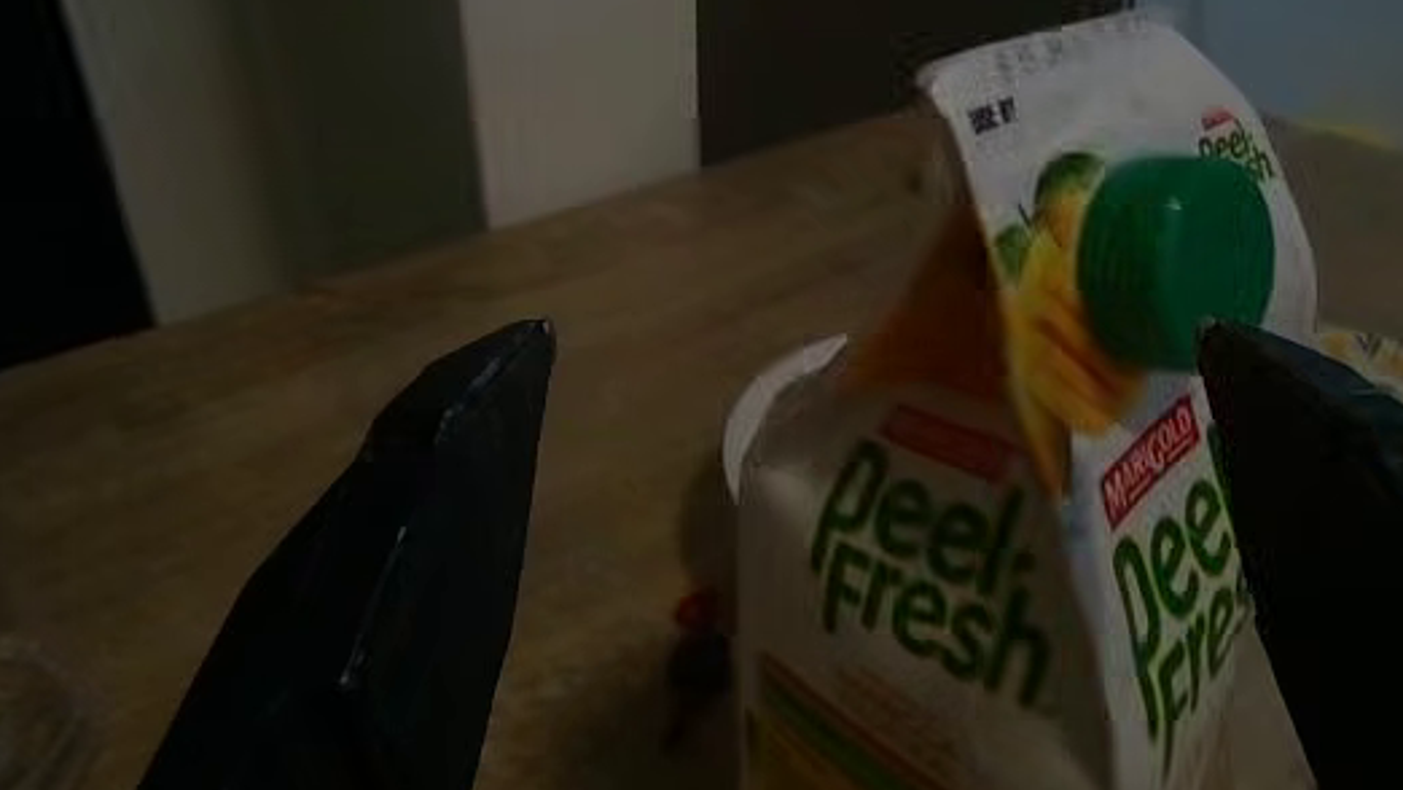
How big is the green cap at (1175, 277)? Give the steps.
Actual span ~ 2.5 cm
Endpoints: (1175, 157), (1175, 369)
Span in the image = 369 - 157 = 212 px
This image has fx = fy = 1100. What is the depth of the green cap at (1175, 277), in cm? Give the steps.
Distance = focal length * actual span / span in the image = 1100 * 2.5 / 212 = 13.0 cm
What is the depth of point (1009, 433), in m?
0.133
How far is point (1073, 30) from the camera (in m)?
0.141
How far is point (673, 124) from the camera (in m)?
0.657
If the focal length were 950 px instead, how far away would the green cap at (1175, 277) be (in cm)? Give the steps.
Distance = focal length * actual span / span in the image = 950 * 2.5 / 212 = 11.2 cm
